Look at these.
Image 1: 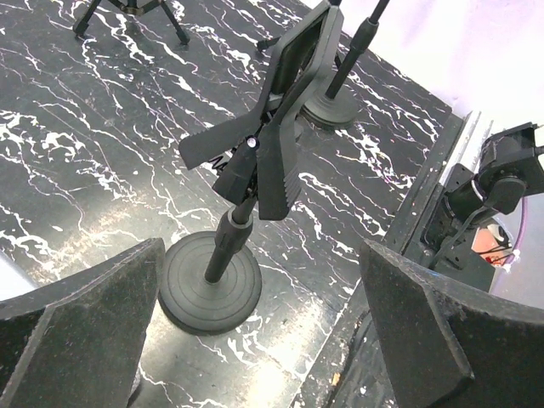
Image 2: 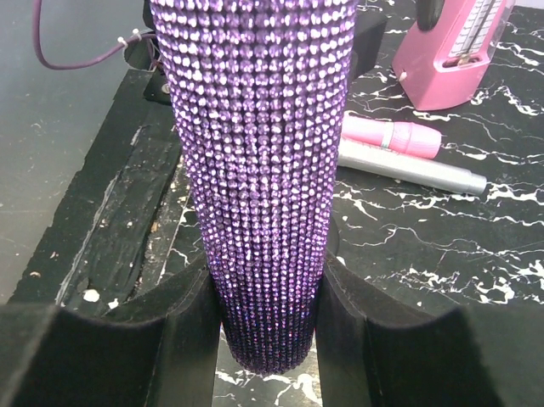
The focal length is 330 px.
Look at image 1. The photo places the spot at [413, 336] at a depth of 9.9 cm.
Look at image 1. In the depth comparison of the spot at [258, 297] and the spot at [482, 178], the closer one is the spot at [258, 297].
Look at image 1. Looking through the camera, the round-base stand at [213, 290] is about 33.5 cm away.
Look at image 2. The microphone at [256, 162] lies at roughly 6.6 cm from the camera.
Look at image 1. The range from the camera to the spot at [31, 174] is 35.6 cm.
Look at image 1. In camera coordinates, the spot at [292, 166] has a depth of 13.5 cm.
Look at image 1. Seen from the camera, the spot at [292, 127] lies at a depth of 13.0 cm.
